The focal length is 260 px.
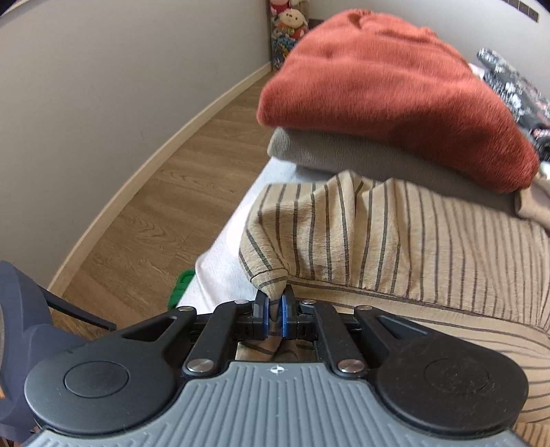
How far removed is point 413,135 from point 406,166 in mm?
32

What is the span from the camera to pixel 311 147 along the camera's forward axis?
0.777 feet

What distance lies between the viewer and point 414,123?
17.2 cm

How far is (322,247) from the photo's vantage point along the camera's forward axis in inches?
6.43

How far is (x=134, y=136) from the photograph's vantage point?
835mm

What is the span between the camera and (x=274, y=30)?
1.301m

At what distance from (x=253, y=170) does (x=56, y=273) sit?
34.43 inches

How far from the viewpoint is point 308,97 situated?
19.5 cm

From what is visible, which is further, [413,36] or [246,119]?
[246,119]

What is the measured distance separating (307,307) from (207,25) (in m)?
1.301

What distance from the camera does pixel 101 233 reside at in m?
0.826

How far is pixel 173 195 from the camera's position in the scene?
0.937 meters

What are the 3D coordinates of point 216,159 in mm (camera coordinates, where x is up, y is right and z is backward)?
(300, -251, -1043)

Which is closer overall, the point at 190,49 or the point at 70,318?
the point at 70,318

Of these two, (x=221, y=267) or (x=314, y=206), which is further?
(x=221, y=267)

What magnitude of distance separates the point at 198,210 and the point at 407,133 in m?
0.812

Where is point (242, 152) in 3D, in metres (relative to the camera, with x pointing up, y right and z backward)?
(0.336, -0.142, -1.067)

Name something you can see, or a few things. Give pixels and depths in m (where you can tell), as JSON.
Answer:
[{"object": "pale bed", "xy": [223, 261], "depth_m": 0.218}, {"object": "striped garment", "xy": [430, 241]}, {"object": "wood floor", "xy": [155, 206], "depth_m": 0.907}]
